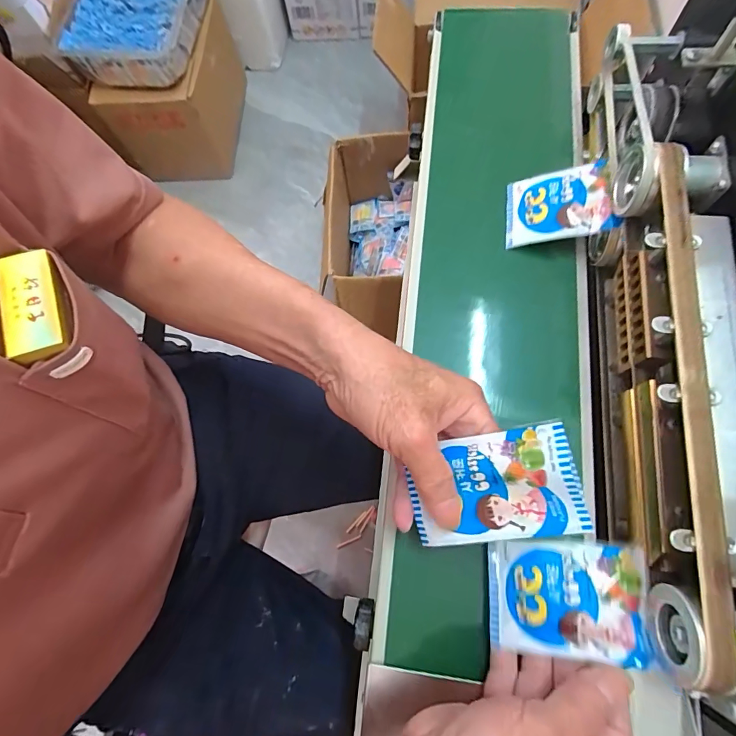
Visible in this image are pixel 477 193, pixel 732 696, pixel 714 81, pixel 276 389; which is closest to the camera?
pixel 732 696

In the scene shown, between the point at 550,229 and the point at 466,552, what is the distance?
28.6 cm

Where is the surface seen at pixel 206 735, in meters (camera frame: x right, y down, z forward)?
(-0.148, 0.335, 0.383)

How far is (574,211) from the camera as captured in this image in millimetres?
346

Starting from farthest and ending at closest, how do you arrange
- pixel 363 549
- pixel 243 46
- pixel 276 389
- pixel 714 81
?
pixel 243 46 → pixel 363 549 → pixel 276 389 → pixel 714 81

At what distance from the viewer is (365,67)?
1.38 meters

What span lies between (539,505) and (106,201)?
32.3 centimetres

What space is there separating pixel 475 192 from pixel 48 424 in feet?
2.06

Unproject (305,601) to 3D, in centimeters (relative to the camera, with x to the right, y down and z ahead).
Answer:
(-6.9, 25.7, 46.2)

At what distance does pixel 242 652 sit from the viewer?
1.362 ft

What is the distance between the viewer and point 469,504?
0.26 meters

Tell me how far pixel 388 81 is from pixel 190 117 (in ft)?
2.18

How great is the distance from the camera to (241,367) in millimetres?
494

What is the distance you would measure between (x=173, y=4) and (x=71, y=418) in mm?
1184

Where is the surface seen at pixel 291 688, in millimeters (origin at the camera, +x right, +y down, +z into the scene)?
(-75, 312, 409)

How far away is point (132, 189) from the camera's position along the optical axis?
0.28m

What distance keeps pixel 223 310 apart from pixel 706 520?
1.032 feet

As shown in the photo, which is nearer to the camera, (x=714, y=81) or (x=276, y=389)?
(x=714, y=81)

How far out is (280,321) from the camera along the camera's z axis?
0.904 feet

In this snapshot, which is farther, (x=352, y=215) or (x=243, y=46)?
(x=243, y=46)

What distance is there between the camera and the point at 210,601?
16.78 inches

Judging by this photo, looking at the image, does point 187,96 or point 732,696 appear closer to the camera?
point 732,696

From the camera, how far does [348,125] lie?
134.4 centimetres
